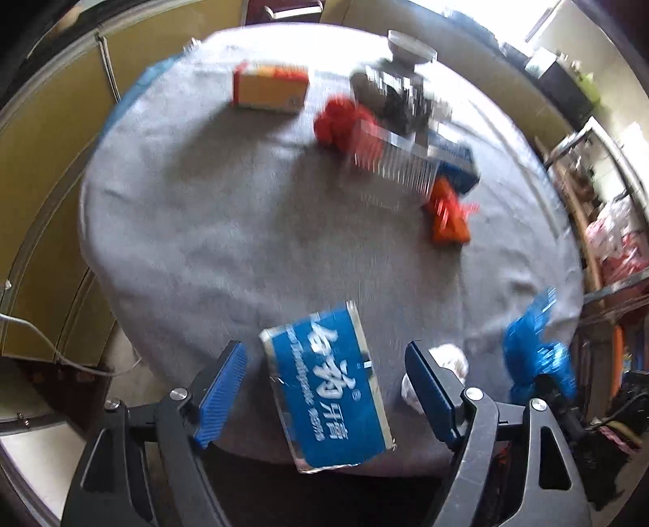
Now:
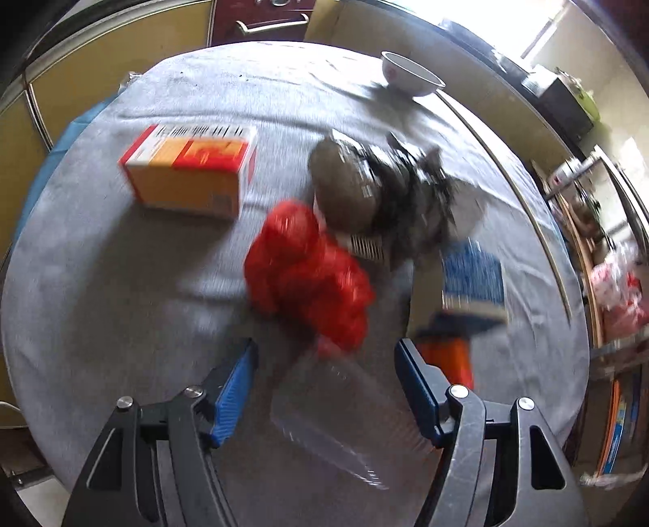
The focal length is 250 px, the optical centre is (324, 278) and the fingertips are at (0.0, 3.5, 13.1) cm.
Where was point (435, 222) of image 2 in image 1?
[421, 116]
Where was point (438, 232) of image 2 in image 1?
[423, 120]
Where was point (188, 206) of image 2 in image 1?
[271, 104]
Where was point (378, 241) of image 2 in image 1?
[386, 121]
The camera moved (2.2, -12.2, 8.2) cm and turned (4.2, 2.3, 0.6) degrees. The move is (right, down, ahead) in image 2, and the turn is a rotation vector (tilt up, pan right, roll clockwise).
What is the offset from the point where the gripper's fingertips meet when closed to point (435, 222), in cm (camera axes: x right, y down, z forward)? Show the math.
Same point in image 1: (421, 116)
Lens distortion: too large to triangulate
Depth by eye ≈ 14.1 cm
Right of the camera ≈ 6.9 cm
Down from the camera ≈ -3.5 cm
From the fingertips = (right, down, depth) − fingertips = (6.9, -3.5, 14.1) − (0.0, 3.5, 13.1) = (6.9, -7.0, 1.0) cm
Between the fingers? no
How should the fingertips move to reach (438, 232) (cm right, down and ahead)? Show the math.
Same point in image 1: (423, 120)
Lens distortion: too large to triangulate
Depth by eye ≈ 14.4 cm
Right of the camera ≈ 7.2 cm
Down from the camera ≈ -2.9 cm
From the fingertips = (right, down, depth) − fingertips = (7.2, -2.9, 14.4) − (0.0, 3.5, 13.1) = (7.2, -6.4, 1.3) cm
Between the fingers? no
